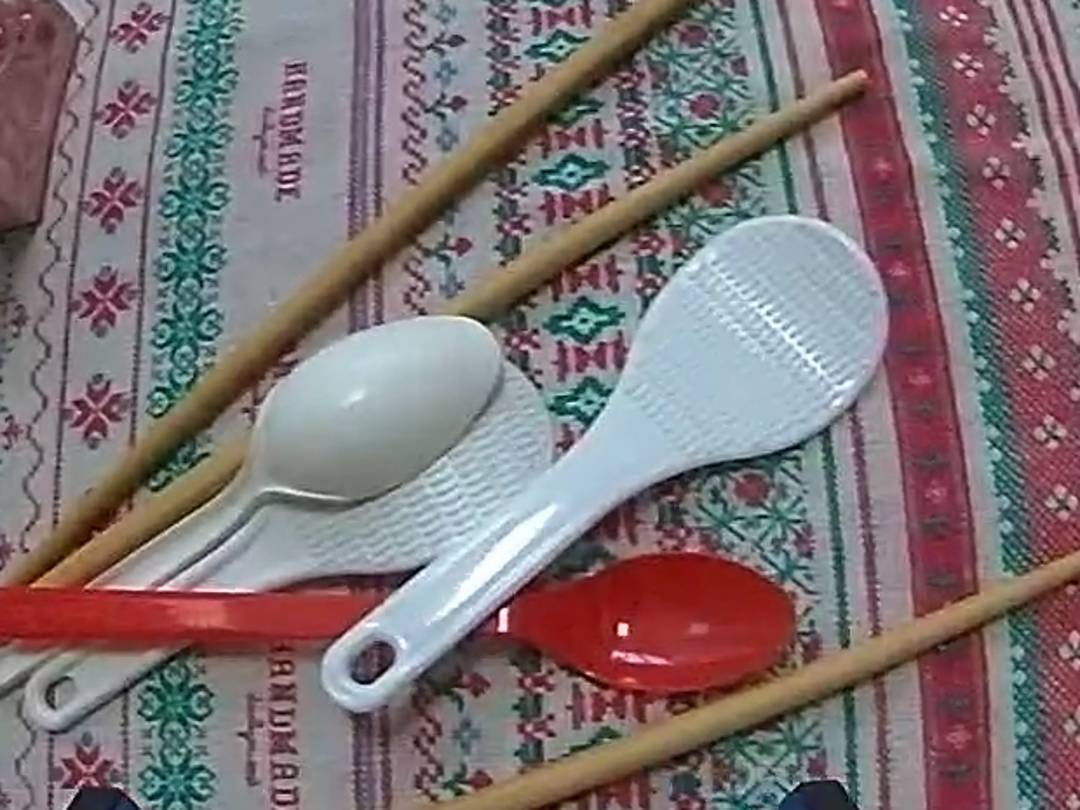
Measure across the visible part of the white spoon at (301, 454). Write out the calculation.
True size ≈ 2.6 cm
Opposite edges: (272, 392), (325, 505)
Size in the image = √((325 − 272)² + (505 − 392)²) = 125 px
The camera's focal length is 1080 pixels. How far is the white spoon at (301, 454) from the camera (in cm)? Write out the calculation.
Distance from the camera = focal length × true size ÷ size in the image = 1080 × 2.6 ÷ 125 = 22.5 cm
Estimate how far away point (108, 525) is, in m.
0.243
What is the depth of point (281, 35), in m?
0.259
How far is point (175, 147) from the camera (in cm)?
25.9
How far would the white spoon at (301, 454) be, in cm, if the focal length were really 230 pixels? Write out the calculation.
Distance from the camera = focal length × true size ÷ size in the image = 230 × 2.6 ÷ 125 = 4.8 cm
